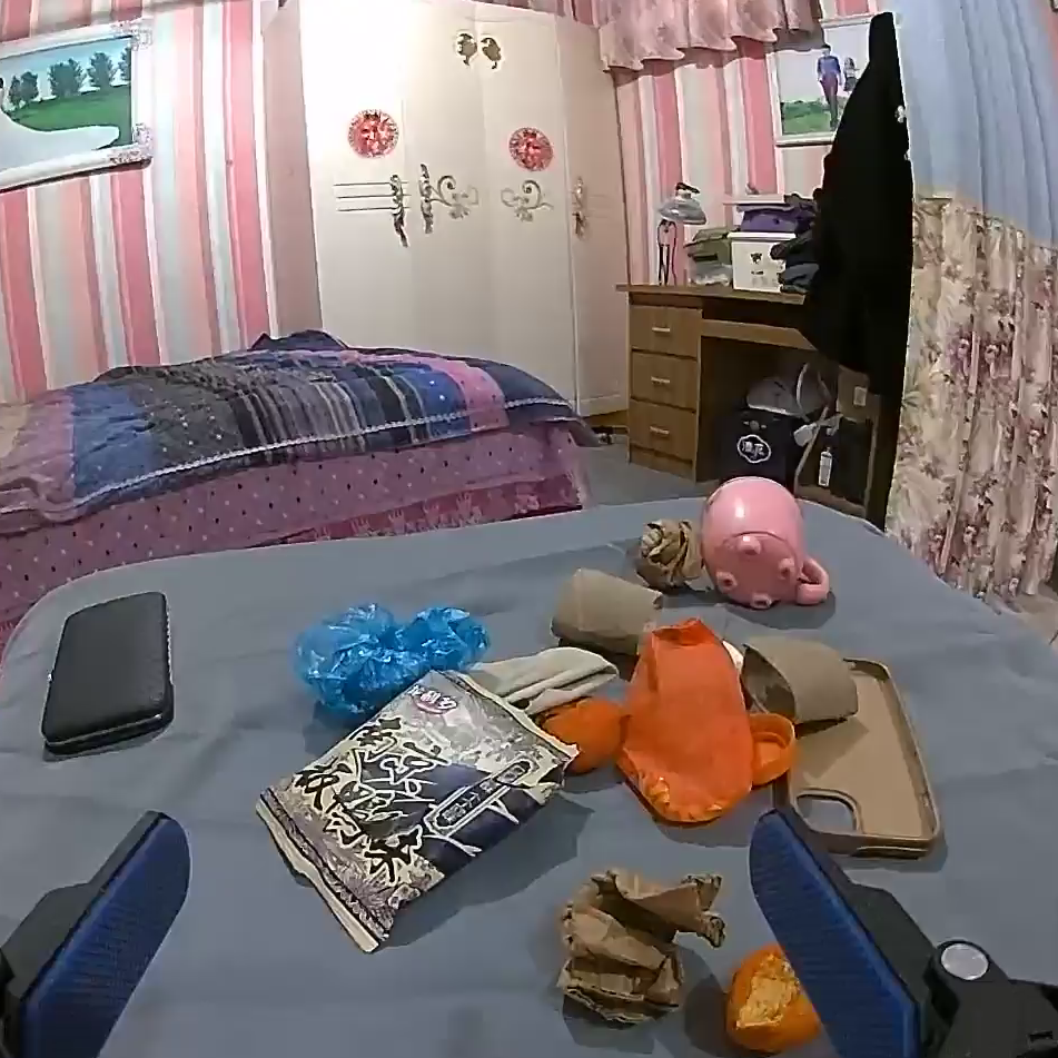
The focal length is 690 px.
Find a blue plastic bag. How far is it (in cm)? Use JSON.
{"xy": [382, 645], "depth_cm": 34.7}
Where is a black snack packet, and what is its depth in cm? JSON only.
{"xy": [415, 802], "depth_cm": 26.3}
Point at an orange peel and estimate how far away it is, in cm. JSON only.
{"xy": [769, 999], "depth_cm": 17.8}
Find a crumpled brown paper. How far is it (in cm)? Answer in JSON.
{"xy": [631, 940], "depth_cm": 20.3}
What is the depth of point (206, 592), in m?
0.48
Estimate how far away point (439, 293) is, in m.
2.59
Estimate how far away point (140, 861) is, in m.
0.09
